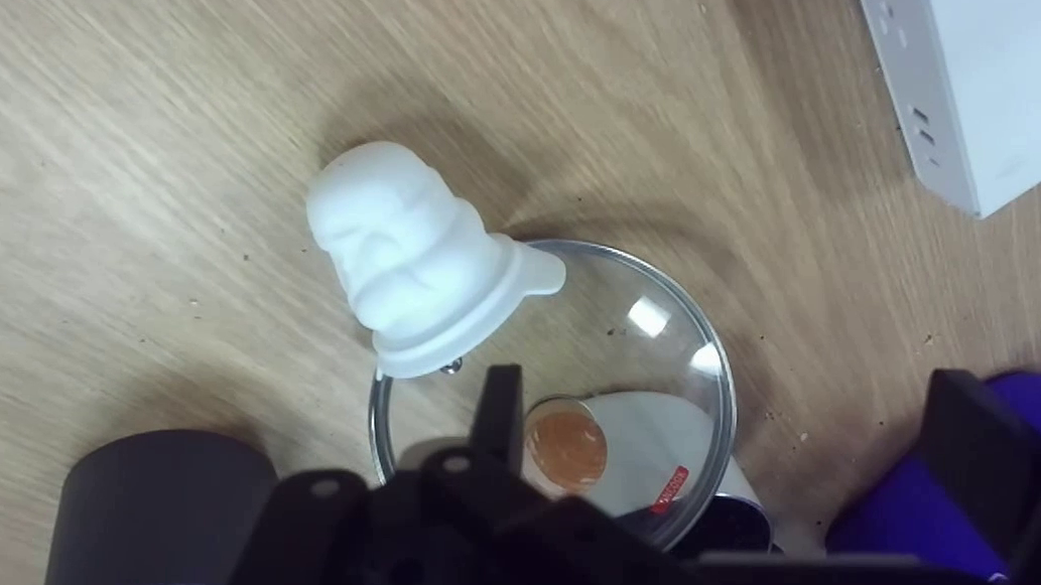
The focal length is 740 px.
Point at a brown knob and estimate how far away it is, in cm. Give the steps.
Position in the image: (567, 448)
Edges: (541, 401), (591, 484)
Size in pixels = √((591 - 541)² + (484 - 401)²) = 97 px
Actual size ≈ 4.1 cm
Distance from the camera = focal length × actual size / size in pixels = 740 × 4.1 / 97 = 31.3 cm
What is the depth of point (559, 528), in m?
0.092
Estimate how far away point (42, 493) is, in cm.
35.4
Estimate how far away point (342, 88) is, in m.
0.273
